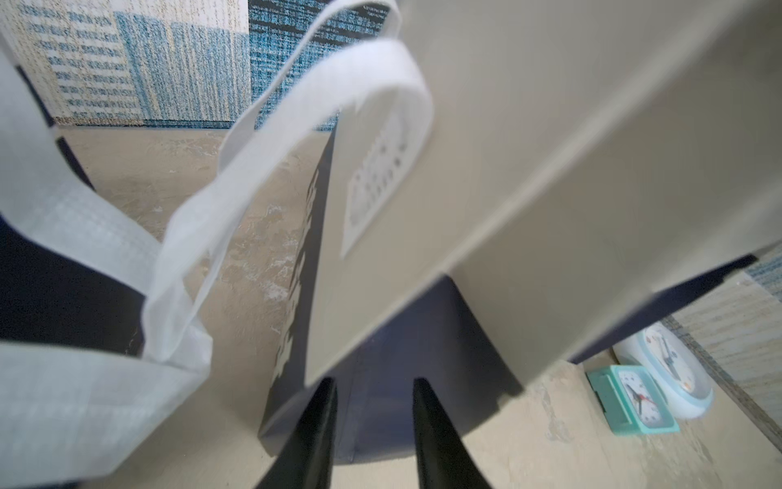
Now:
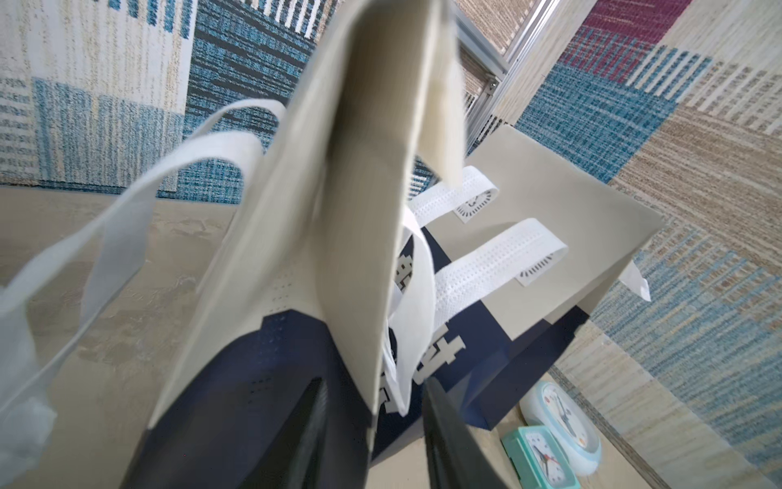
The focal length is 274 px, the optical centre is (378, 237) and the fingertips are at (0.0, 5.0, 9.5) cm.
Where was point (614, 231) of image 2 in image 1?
out of view
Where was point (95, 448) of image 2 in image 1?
[229, 347]
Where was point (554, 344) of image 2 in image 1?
[687, 289]
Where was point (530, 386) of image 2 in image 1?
[642, 327]
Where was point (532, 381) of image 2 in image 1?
[642, 326]
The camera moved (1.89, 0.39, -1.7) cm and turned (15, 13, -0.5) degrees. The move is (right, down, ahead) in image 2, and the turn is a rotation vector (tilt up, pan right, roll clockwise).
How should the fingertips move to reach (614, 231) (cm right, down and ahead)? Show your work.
In image 1: out of view, so can't triangulate
Depth by eye ≈ 15.9 cm
Right of the camera = (x - centre x) * depth / focal length = (614 - 378) * 15.9 / 274 = 13.7 cm
Down from the camera = (y - centre y) * depth / focal length = (231 - 237) * 15.9 / 274 = -0.3 cm
Offset = (right, down, depth) - fingertips = (13.7, -0.3, 15.9) - (0.0, 5.0, 9.5) = (13.7, -5.3, 6.4) cm
Would closing now pinch that exact spot? no
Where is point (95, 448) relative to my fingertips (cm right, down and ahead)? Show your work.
In image 1: (229, 347)
Lens distortion: small
With the camera's turn undone = (229, 347) rotated by (-15, -13, 0.5) degrees = (93, 475)
Shift in y = 475 - 448 = 27 px
Pixels from centre = 475 - 237 = 238 px
Depth = (focal length * move down - pixels from centre * move ahead) / shift = (274 * 0.39 - 238 * (-1.7)) / 27 = (106.86 - (-404.6)) / 27 = 511.46 / 27 = 18.9 cm
Right of the camera ≈ -19.5 cm
Down from the camera ≈ 13.7 cm
Offset = (right, down, depth) - fingertips = (-19.5, 13.7, 18.9) - (0.0, 5.0, 9.5) = (-19.5, 8.7, 9.4) cm
Would closing now pinch that exact spot? no
